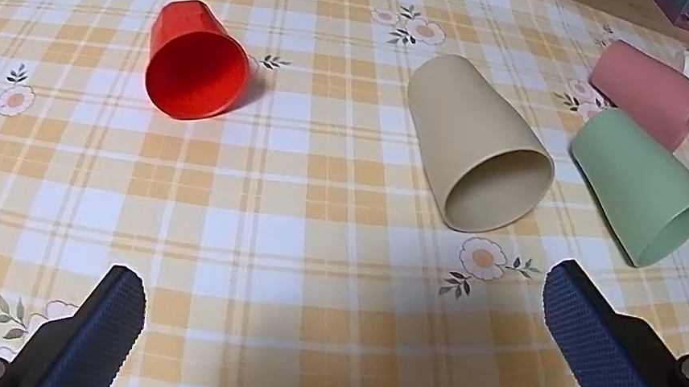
Input: Toward which side of the frame must the matte green cup at (655, 205) be moved to get to the matte beige cup at (472, 194)? Select left or right.
A. left
B. right
Output: A
Input: Where the red cup at (199, 71) currently is, that's where the matte beige cup at (472, 194) should go; what's the move in the camera's left/right, up/down and forward/back directions?
A. right 7.2 inches, up 3.2 inches, forward 1.0 inches
B. left 7.2 inches, up 3.2 inches, forward 1.0 inches
C. left 7.2 inches, down 3.2 inches, forward 1.0 inches
D. right 7.2 inches, down 3.2 inches, forward 1.0 inches
Output: B
Input: Horizontally in the photo, is the path from the matte pink cup at (641, 85) to the red cup at (199, 71) to the right or to the left?
A. left
B. right
Output: A
Input: Judging by the image, which way, down or up, should the matte green cup at (655, 205) go to reach the matte pink cup at (641, 85)?
A. down
B. up
Output: B
Input: Is the matte beige cup at (472, 194) too wide to fit in the gripper, which opens to 4 inches?
A. Yes
B. No
Output: B
